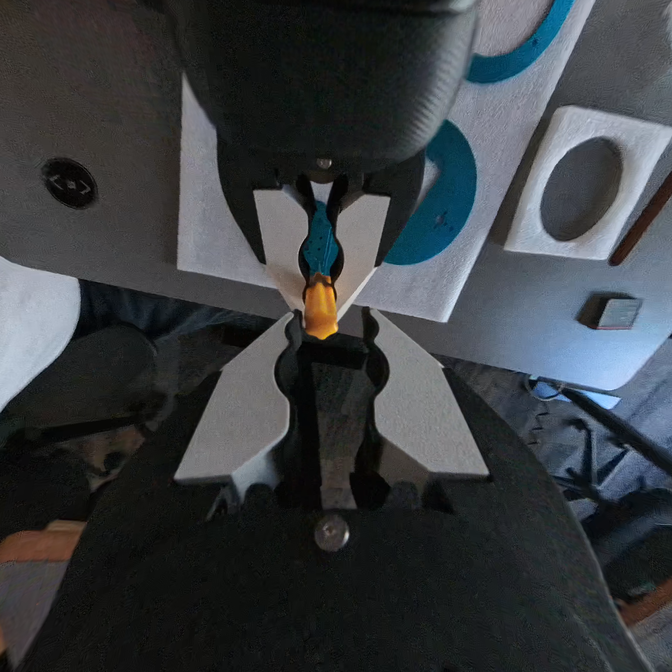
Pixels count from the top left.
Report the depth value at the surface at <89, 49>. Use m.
The depth is 0.186 m.
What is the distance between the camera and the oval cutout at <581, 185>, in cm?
About 27.5 cm from the camera.
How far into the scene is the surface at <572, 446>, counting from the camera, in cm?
About 167.1 cm.
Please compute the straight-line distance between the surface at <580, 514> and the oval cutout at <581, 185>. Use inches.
Around 109.3 in.
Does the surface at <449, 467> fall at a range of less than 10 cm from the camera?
yes
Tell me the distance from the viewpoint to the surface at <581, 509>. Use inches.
80.5 in or so.
